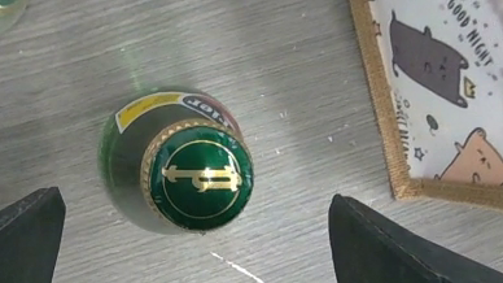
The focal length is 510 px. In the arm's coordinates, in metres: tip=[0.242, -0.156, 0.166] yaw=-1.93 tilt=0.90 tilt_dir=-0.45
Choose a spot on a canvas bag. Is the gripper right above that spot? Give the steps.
Canvas bag: pixel (437, 52)
Going straight down, the gripper lands at: (195, 203)
Gap right in the picture: about 0.128 m
Gap up in the picture: about 0.065 m
Picture right, in the arm's axes = (cos(yaw), sin(yaw)) = (cos(-1.93), sin(-1.93)) = (-0.352, -0.936)
Picture up, in the arm's axes = (-sin(yaw), cos(yaw)) = (0.936, -0.352)
Move = gap right * picture right + gap up * picture up = 0.128 * (-0.352, -0.936) + 0.065 * (0.936, -0.352) = (0.016, -0.143) m
Target = tip + move = (0.242, -0.156) + (0.016, -0.143) = (0.258, -0.299) m
Distance to move = sqrt(0.016^2 + (-0.143)^2) = 0.144 m
Lined up (within 0.02 m)? 0.144 >= 0.02, so no
